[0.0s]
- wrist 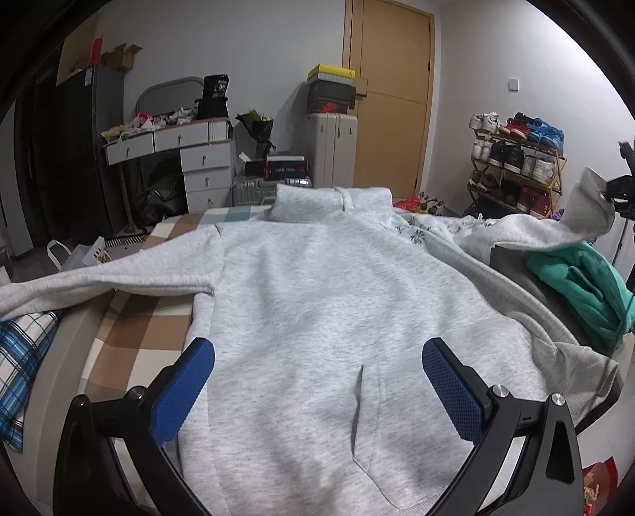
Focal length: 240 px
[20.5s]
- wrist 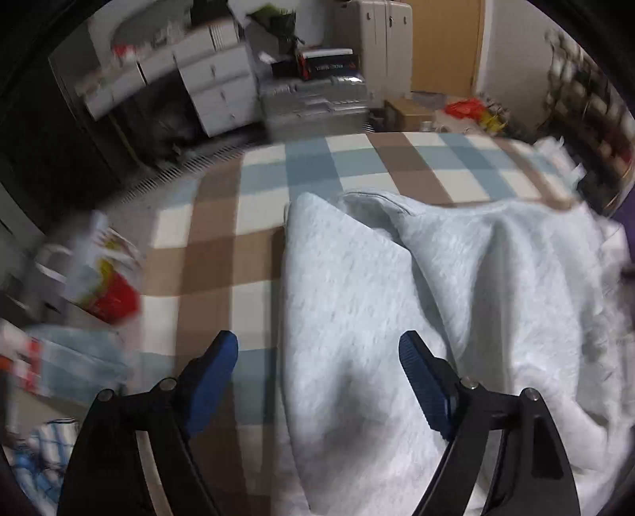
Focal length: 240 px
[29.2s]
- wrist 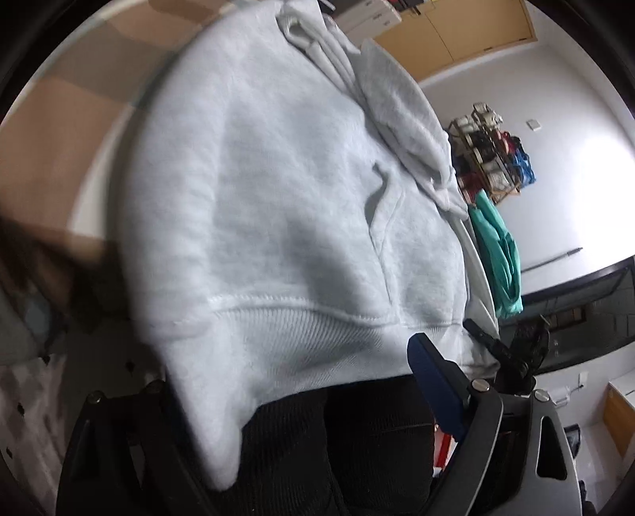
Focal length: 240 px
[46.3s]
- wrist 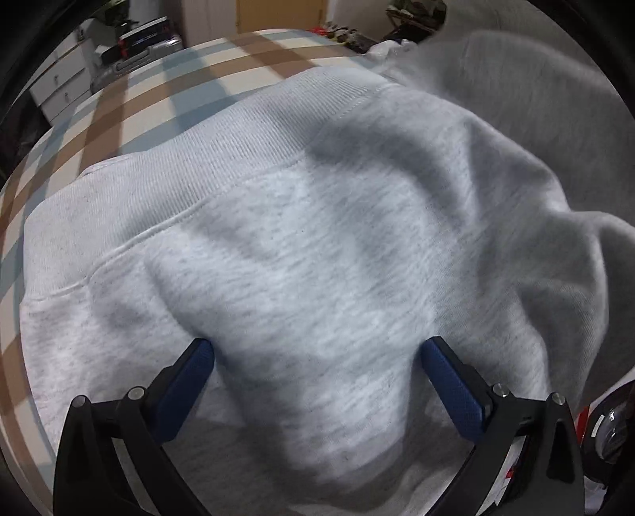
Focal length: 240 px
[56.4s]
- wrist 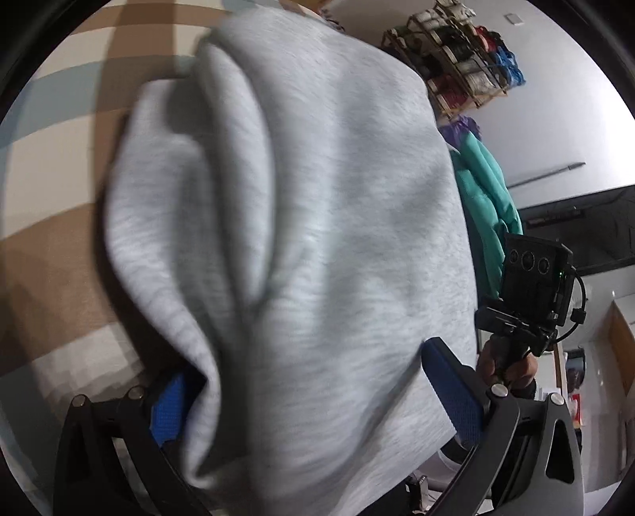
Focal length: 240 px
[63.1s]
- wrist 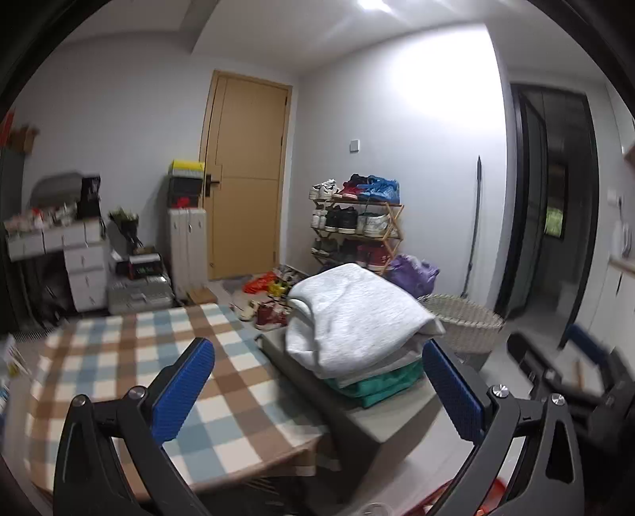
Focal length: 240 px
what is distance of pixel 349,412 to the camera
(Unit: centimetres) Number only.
31.9
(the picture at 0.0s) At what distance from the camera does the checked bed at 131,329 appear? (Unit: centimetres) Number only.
23.1
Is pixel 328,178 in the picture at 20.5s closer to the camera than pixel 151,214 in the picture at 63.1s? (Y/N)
Y
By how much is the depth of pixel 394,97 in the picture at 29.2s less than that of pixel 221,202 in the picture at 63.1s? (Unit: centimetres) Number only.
166.4
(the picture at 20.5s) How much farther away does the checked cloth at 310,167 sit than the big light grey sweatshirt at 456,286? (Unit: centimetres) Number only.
12.2
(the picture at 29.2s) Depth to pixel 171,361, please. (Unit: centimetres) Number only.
6.3
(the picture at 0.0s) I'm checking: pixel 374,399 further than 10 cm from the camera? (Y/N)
Y
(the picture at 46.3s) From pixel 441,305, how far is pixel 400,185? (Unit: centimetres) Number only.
6.8
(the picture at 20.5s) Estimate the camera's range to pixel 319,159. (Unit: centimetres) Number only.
29.4
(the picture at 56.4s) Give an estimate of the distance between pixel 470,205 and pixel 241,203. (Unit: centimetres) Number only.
39.0
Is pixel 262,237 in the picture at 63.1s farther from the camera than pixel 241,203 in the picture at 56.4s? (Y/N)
Y
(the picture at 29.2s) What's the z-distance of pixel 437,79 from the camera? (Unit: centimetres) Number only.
150.5
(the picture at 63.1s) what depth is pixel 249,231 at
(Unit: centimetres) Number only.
211.6
